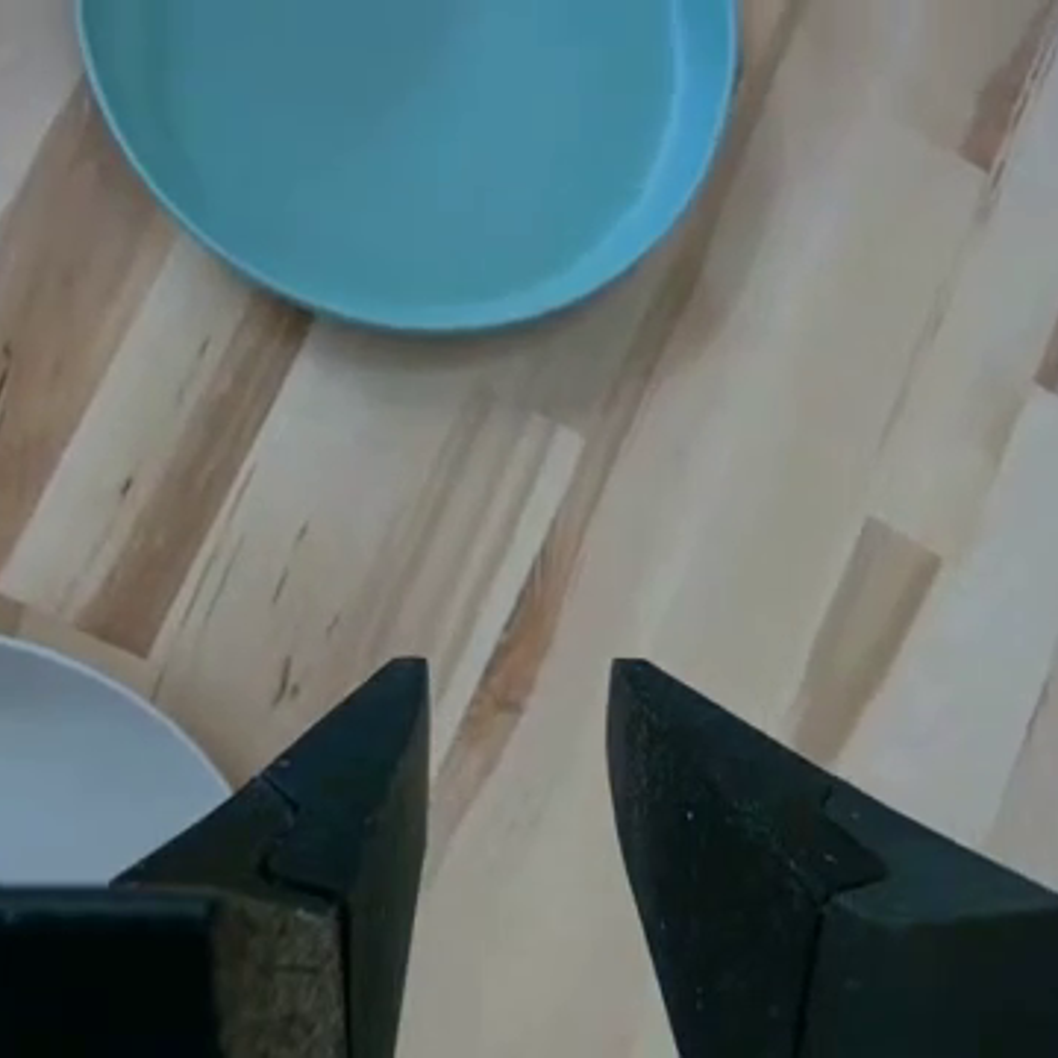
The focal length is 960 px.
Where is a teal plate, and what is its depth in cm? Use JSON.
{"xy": [427, 157], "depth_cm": 28.2}
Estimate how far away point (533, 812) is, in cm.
28.0
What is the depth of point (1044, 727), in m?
0.315
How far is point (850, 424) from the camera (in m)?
0.306
